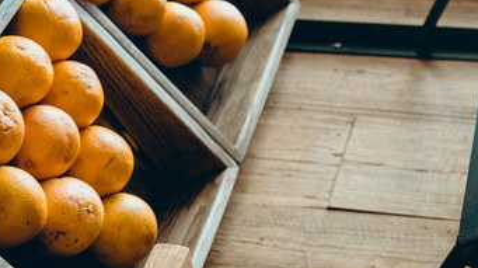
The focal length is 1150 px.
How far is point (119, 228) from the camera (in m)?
1.102
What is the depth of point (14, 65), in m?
1.022
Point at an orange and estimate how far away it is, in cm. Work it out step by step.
Location: (70, 216)
Endpoints: (67, 254), (72, 178)
Apparent size = sqrt((72 - 67)**2 + (254 - 178)**2) = 76 px
Real size ~ 6.9 cm
Depth = focal length * real size / apparent size = 1150 * 6.9 / 76 = 104.4 cm
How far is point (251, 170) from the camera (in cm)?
135.5
